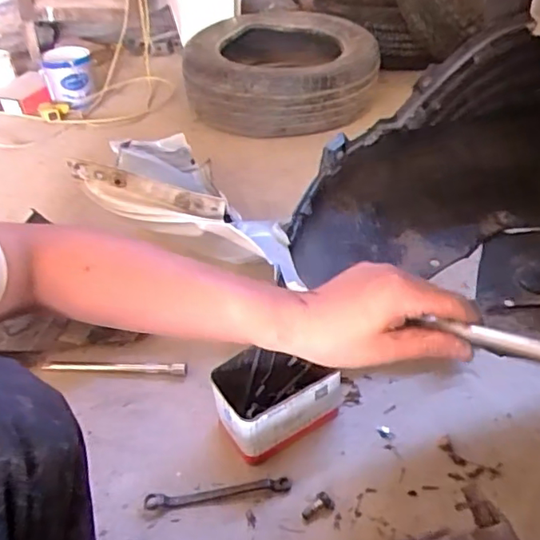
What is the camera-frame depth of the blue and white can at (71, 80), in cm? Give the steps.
Edge pixels: (73, 45), (73, 108)
Real size across the view ≈ 19.6 cm
Size in the image = 108 - 45 = 63 px
Focal length ≈ 550 px
Depth = focal length × real size / size in the image = 550 × 19.6 / 63 = 171.1 cm
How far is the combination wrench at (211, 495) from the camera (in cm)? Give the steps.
Edge pixels: (144, 503), (292, 484)
Real size across the view ≈ 20.0 cm
Size in the image = √((292 - 144)² + (503 - 484)²) = 149 px
Depth = focal length × real size / size in the image = 550 × 20.0 / 149 = 73.8 cm
